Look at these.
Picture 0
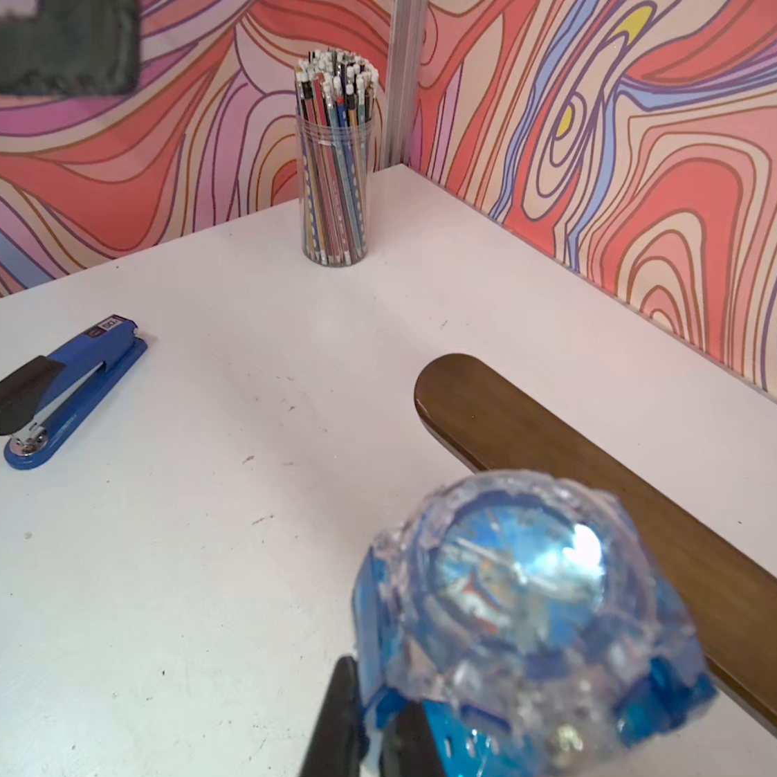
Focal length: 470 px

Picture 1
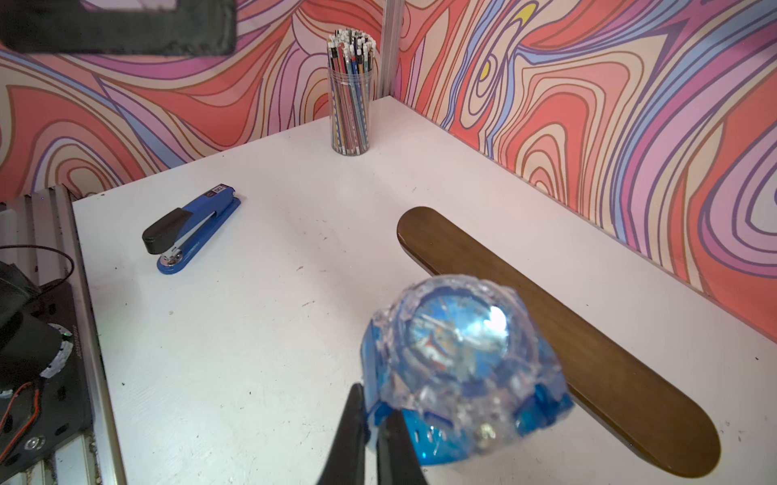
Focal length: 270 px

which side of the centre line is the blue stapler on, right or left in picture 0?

left

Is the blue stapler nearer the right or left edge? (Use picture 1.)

left

